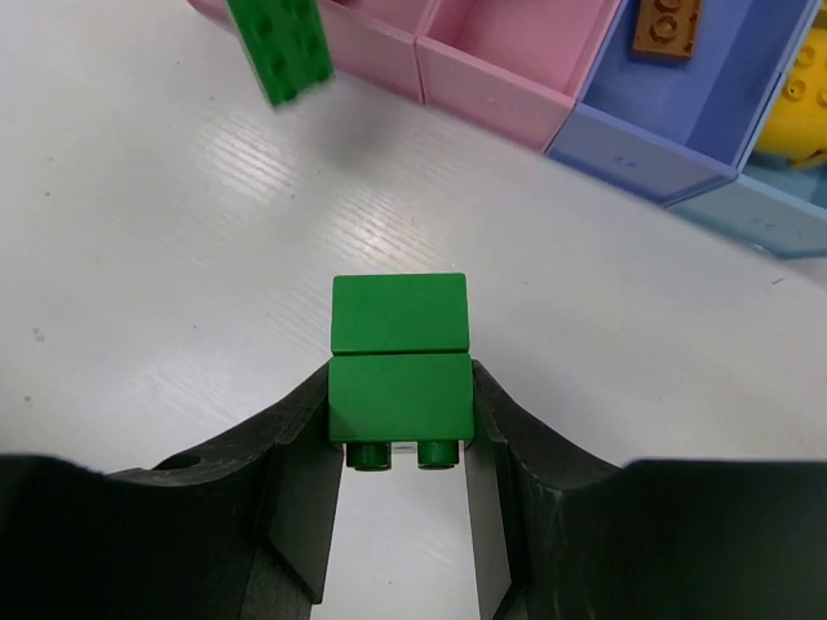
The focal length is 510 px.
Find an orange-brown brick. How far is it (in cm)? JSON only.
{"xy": [666, 26], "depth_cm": 27.3}
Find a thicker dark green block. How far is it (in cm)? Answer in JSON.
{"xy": [398, 346], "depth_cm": 11.2}
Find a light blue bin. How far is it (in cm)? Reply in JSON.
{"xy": [775, 213], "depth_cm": 22.6}
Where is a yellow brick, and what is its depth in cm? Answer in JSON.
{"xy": [804, 97], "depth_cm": 24.1}
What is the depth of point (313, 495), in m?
0.10
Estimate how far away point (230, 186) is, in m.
0.30
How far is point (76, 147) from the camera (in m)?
0.30
